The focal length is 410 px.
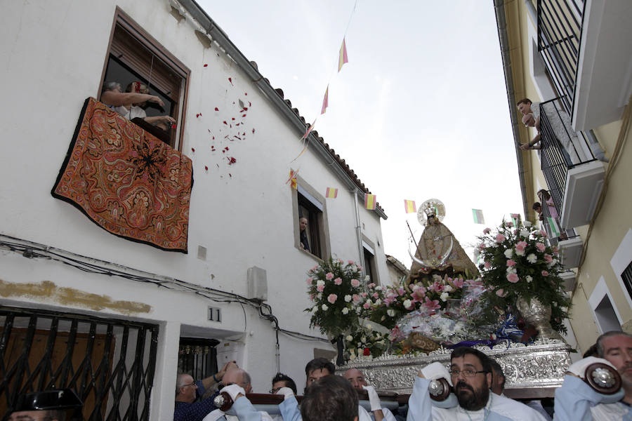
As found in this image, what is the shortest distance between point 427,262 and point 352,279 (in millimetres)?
1142

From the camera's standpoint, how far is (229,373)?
8.71 ft

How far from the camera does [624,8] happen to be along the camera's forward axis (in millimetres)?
2537

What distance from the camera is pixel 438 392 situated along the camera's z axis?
205 centimetres

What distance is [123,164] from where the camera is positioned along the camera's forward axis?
146 inches

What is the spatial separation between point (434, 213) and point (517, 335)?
8.97ft

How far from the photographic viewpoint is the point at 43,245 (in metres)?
2.97

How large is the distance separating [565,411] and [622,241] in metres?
2.66

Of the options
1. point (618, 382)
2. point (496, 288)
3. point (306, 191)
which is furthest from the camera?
point (306, 191)

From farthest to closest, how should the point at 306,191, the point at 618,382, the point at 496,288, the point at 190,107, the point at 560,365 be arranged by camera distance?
the point at 306,191 > the point at 190,107 > the point at 496,288 > the point at 560,365 > the point at 618,382

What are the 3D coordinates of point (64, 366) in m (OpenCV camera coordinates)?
(-1.83, 1.14, 3.02)

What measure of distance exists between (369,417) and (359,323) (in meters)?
2.03

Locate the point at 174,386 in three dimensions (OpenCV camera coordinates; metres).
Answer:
(-1.24, 1.54, 3.62)

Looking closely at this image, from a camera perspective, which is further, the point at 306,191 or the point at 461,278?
the point at 306,191

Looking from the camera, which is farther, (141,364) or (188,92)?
(188,92)

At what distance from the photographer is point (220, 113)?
547cm

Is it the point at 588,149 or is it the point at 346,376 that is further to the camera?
the point at 588,149

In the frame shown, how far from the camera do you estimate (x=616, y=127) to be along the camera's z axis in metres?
3.62

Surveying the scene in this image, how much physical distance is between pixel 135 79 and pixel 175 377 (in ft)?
12.3

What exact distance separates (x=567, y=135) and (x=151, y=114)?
4.91 metres

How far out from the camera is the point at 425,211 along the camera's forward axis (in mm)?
5980

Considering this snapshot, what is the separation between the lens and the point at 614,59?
2.84 meters

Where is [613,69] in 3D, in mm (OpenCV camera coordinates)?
(2097, -993, 2916)
